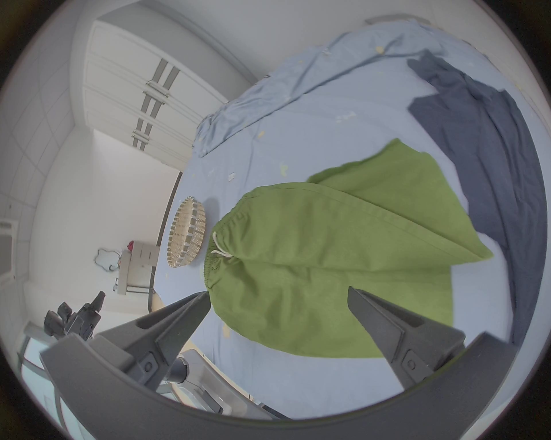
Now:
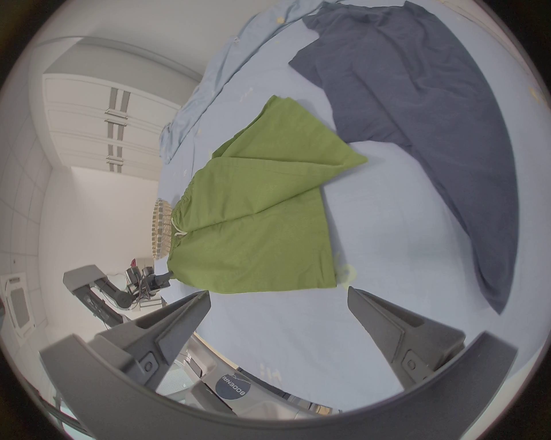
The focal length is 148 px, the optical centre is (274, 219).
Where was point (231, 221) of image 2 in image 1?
[325, 269]
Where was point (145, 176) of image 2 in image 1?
[167, 161]
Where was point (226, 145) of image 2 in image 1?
[330, 172]
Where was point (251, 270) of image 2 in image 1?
[351, 334]
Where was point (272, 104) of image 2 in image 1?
[398, 149]
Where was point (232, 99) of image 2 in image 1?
[319, 115]
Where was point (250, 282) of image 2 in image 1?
[346, 346]
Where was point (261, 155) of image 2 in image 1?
[391, 209]
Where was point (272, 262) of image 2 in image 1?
hidden
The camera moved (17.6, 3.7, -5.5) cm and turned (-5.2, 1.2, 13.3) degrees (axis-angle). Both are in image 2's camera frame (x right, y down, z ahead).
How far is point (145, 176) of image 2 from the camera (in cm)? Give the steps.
Match in image 1: (167, 161)
Lens distortion: too large to triangulate
Depth by eye ≈ 176.0 cm
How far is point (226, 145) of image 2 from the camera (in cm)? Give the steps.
Match in image 1: (330, 172)
Lens distortion: too large to triangulate
Depth by eye ≈ 29.7 cm
